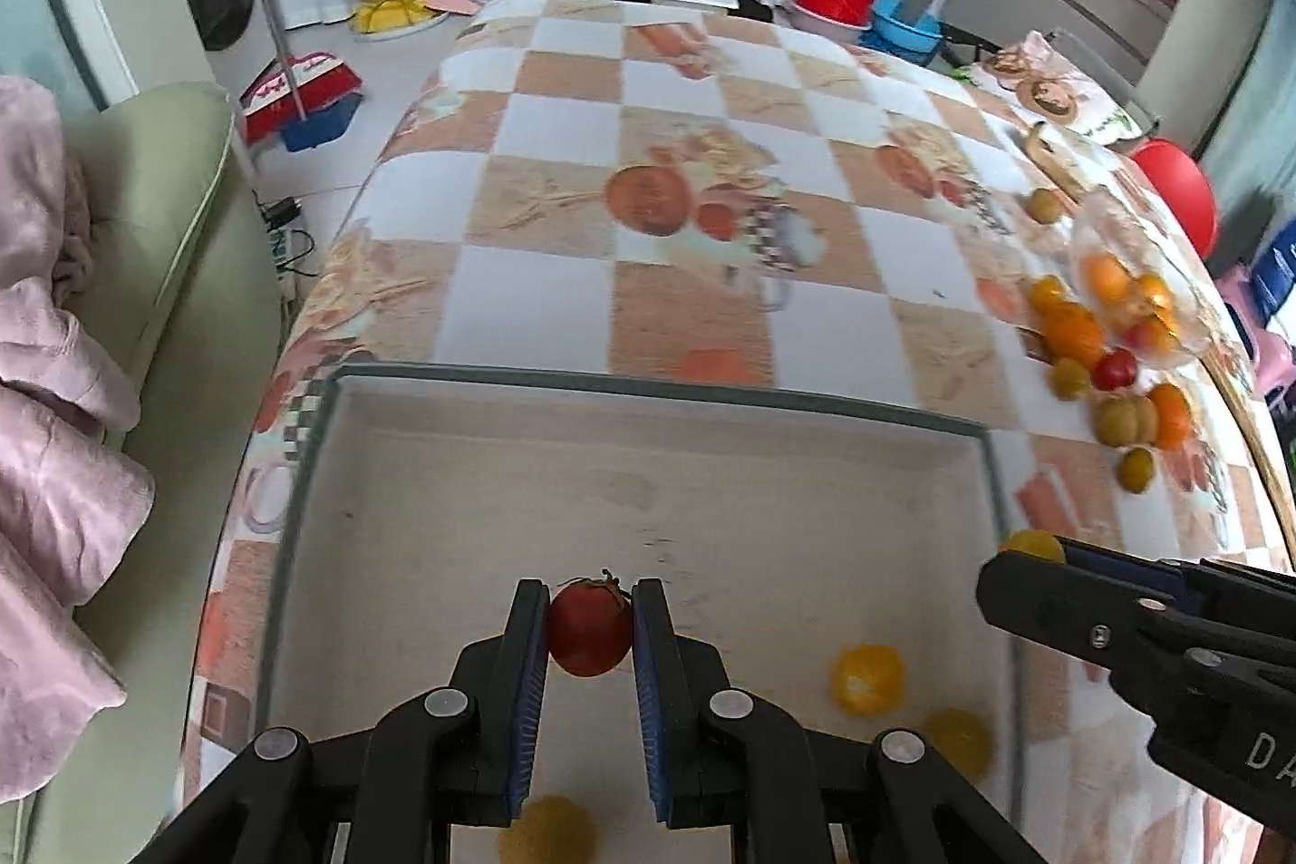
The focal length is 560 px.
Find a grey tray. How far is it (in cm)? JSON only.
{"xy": [639, 389], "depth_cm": 15.4}
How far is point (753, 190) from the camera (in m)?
0.25
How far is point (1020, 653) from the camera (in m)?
0.12
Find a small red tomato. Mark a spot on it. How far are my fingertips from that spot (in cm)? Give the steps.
Where the fingertips would meet: pixel (589, 598), depth ~ 13.1 cm
Small red tomato: pixel (587, 635), depth ~ 11.3 cm
Forward = object depth - fingertip depth = 11.3 - 13.1 = -1.8 cm
Right of the fingertips ~ 0.0 cm
Down from the fingertips ~ 0.3 cm
Distance = sqrt(forward**2 + right**2 + down**2) = sqrt((-1.8)**2 + 0.0**2 + 0.3**2) = 1.8 cm
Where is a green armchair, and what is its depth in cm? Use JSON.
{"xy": [160, 215], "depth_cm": 40.9}
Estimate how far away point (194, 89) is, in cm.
43.5
